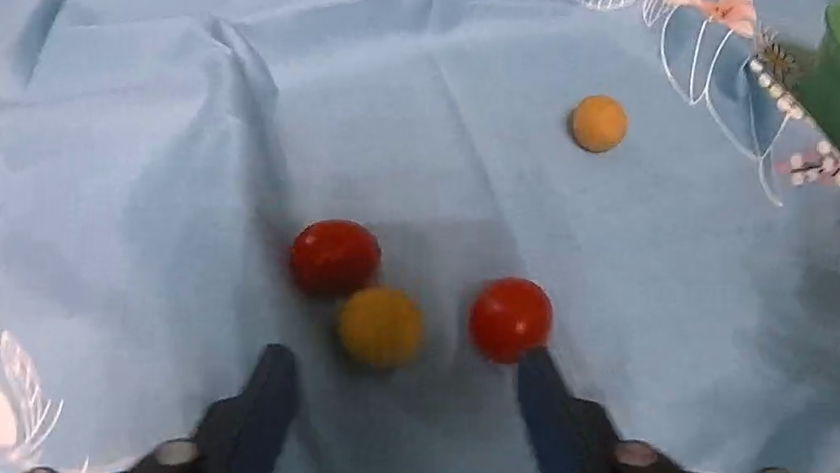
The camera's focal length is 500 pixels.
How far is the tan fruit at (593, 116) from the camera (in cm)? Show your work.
Physical size ≈ 2.6 cm
Edges: (583, 98), (612, 149)
Apparent size = sqrt((612 - 583)^2 + (149 - 98)^2) = 59 px
Distance = focal length * physical size / apparent size = 500 * 2.6 / 59 = 22.0 cm
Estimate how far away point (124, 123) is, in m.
0.18
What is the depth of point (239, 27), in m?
0.21
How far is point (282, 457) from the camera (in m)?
0.14
